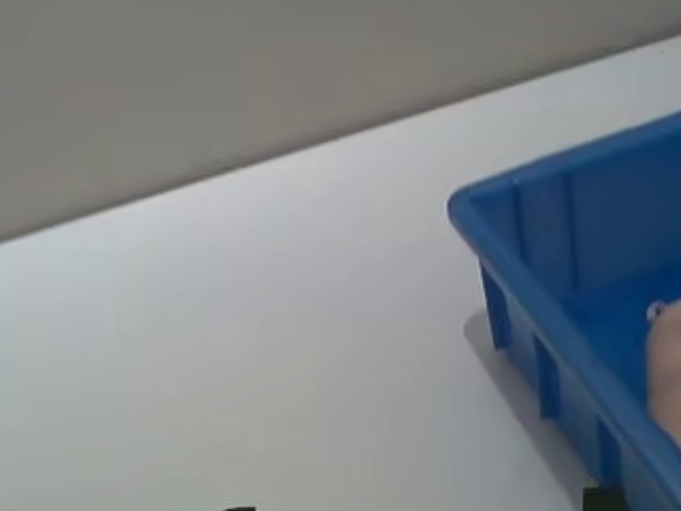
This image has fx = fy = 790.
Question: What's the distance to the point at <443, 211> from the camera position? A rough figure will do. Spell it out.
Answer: forty-three centimetres

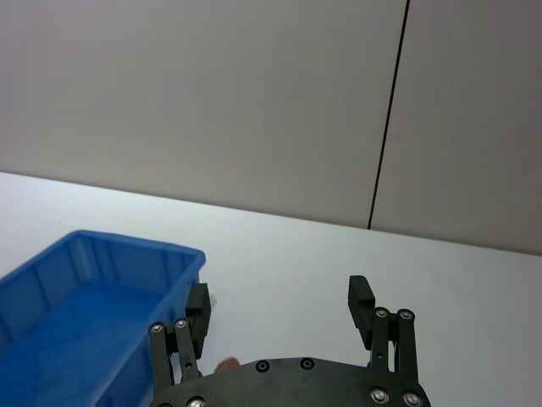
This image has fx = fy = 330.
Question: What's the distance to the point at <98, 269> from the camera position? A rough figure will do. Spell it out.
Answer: forty-one centimetres

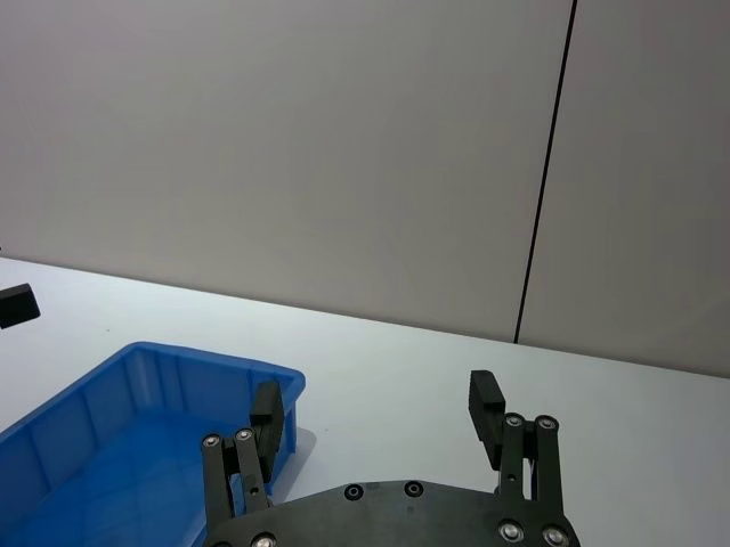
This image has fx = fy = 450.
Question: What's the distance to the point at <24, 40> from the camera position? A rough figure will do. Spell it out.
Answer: sixty centimetres

